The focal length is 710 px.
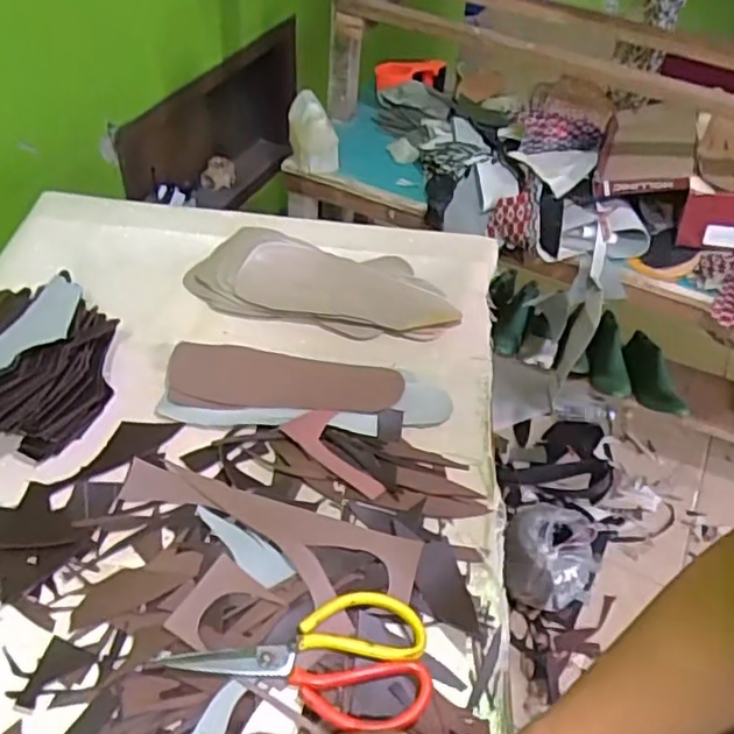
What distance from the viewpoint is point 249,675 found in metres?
0.546

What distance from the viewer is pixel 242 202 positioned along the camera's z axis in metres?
1.728

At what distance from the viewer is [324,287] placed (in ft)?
2.773

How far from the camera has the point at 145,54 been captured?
5.223ft

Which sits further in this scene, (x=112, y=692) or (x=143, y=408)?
(x=143, y=408)

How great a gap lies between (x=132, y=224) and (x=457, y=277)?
41.9 cm

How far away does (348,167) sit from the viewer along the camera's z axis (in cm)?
120.0

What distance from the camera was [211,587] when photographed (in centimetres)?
59.5

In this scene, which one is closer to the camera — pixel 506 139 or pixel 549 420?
pixel 506 139

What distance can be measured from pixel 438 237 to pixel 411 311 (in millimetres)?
141

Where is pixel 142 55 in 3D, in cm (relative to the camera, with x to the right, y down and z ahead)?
(-50.6, -70.3, 159.4)

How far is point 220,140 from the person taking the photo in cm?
180.2

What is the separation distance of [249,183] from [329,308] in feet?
3.306

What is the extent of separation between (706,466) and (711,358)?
249 millimetres

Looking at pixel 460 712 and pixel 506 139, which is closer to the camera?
pixel 460 712

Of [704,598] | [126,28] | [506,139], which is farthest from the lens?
[126,28]

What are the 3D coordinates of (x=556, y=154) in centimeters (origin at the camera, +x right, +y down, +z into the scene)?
(32.9, -36.9, 122.8)

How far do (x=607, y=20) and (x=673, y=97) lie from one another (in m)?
0.183

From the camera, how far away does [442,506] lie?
2.214 ft

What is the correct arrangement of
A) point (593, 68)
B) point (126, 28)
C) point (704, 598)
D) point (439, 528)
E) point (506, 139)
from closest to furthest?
point (704, 598), point (439, 528), point (593, 68), point (506, 139), point (126, 28)

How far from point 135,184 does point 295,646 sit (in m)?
1.169

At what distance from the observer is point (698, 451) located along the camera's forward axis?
1586 millimetres

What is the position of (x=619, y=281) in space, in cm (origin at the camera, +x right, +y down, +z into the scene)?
(39.4, -13.4, 110.5)
